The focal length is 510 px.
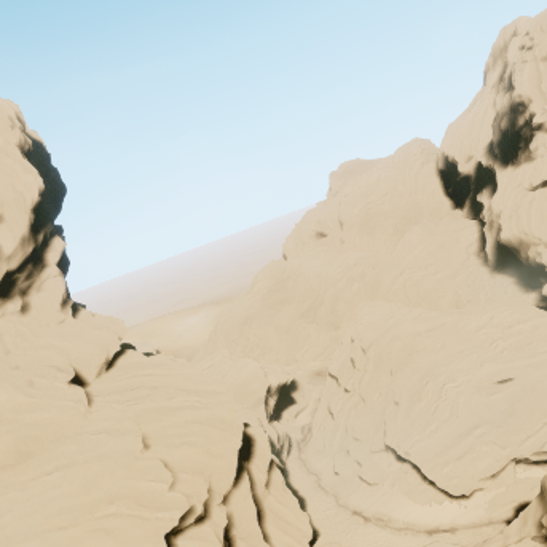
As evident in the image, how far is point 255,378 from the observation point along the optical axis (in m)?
56.8

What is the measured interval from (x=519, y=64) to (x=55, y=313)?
204ft

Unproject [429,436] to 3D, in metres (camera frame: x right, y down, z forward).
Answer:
(13.93, 14.51, 43.97)

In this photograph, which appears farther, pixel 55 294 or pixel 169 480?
pixel 55 294

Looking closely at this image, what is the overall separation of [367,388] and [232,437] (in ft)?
84.1

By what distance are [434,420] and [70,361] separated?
101 ft

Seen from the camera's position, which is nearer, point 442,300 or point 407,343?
point 407,343

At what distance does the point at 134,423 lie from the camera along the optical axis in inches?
1176

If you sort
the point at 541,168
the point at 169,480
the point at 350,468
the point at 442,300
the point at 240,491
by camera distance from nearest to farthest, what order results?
the point at 169,480 → the point at 240,491 → the point at 350,468 → the point at 541,168 → the point at 442,300

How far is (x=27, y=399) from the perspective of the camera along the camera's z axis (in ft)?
95.6

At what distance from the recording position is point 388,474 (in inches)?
1799

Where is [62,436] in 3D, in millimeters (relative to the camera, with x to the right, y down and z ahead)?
(-11480, 9030, 28343)

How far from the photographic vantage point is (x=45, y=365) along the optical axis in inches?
1226

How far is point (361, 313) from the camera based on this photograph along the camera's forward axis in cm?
6302

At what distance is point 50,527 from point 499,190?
69201 mm

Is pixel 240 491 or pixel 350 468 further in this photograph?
pixel 350 468

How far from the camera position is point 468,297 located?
252ft

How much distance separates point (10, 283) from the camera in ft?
107

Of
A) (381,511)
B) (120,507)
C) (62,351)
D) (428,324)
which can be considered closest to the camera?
(120,507)

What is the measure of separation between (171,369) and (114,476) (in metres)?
9.59

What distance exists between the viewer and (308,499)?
160ft

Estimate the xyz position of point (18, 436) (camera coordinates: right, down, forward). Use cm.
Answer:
(-1354, 878, 2768)

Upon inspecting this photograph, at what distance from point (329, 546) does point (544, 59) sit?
60.4 metres
